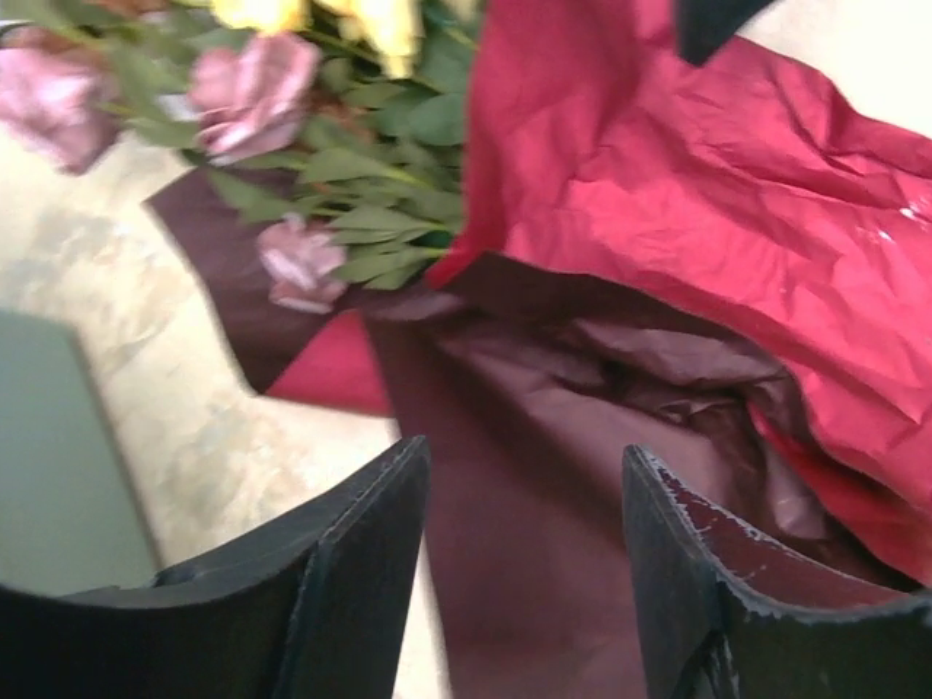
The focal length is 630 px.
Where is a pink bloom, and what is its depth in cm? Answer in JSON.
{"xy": [249, 86], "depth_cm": 23.2}
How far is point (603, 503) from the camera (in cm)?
24.5
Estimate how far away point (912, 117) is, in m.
0.321
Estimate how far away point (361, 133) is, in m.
0.272
